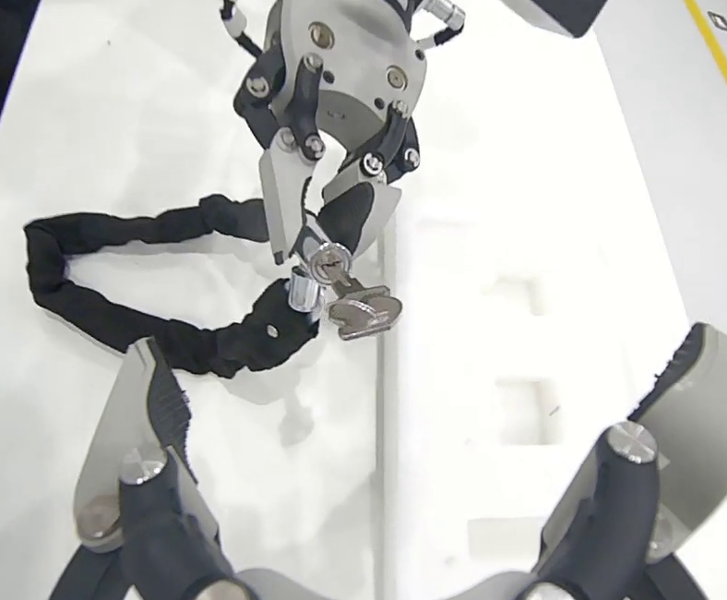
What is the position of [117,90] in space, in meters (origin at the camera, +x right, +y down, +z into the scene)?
(-0.206, -0.174, 0.381)

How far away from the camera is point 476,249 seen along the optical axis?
1.118ft

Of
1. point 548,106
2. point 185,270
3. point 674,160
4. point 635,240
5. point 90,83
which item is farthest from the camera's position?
point 674,160

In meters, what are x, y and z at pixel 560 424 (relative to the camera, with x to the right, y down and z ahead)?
(0.142, 0.092, 0.308)

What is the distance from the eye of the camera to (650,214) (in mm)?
435

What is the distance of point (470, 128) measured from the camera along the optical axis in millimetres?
429

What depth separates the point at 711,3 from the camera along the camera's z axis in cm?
188.3

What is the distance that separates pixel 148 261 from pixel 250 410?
0.13 metres

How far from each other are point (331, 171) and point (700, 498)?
0.35 metres

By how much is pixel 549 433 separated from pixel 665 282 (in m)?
0.22

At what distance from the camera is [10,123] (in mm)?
357

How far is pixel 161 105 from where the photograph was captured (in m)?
0.38

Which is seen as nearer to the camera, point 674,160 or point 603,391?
point 603,391

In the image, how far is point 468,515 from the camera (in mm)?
274

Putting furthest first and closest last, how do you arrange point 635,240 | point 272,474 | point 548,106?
point 548,106 > point 635,240 > point 272,474

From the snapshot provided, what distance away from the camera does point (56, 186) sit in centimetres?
34.5

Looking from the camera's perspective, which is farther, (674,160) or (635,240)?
(674,160)

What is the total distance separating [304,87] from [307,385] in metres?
0.20

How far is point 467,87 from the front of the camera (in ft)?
1.47

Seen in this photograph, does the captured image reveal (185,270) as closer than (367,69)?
No

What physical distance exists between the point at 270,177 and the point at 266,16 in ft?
1.08

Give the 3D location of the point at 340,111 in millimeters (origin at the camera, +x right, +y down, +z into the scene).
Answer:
(-12, -88, 210)

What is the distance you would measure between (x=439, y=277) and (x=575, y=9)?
0.20 meters
